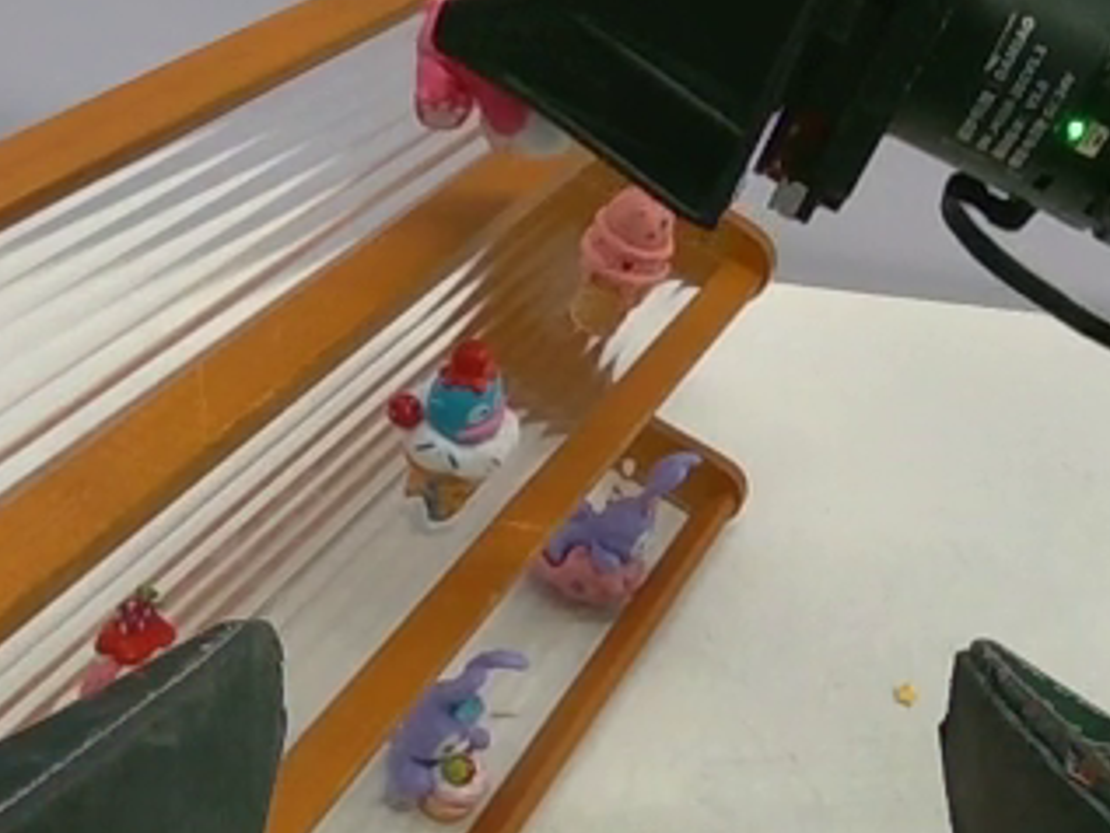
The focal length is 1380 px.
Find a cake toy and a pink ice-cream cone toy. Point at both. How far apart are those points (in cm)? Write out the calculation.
Cake toy: pixel (432, 761), depth ≈ 56.8 cm
Pink ice-cream cone toy: pixel (628, 253), depth ≈ 56.0 cm
Difference in the image plane ≈ 22.3 cm
Depth difference = 56.8 - 56.0 = 0.8 cm
Total distance = √(difference in the image plane² + depth difference²) = √(22.3² + 0.8²) = 22.3 cm
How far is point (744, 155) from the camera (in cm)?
29.5
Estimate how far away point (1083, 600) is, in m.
0.838
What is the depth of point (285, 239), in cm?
36.2
